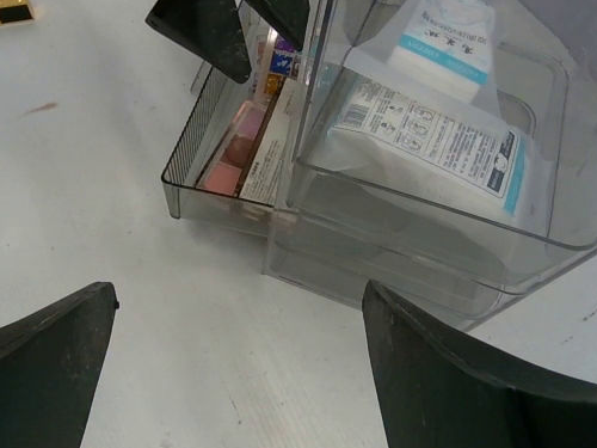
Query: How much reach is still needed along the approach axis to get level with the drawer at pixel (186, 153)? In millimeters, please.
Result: 195 millimeters
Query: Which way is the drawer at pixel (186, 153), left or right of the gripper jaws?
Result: Left
